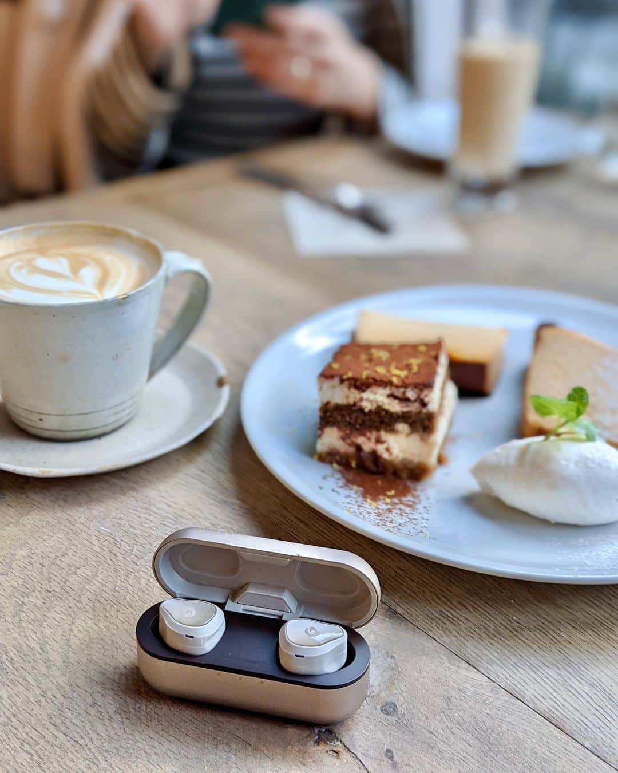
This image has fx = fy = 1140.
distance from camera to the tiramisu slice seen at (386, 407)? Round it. 0.47 meters.
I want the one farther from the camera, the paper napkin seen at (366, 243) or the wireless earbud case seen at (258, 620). The paper napkin lies farther out.
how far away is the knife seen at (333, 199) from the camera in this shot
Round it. About 0.73 meters from the camera.
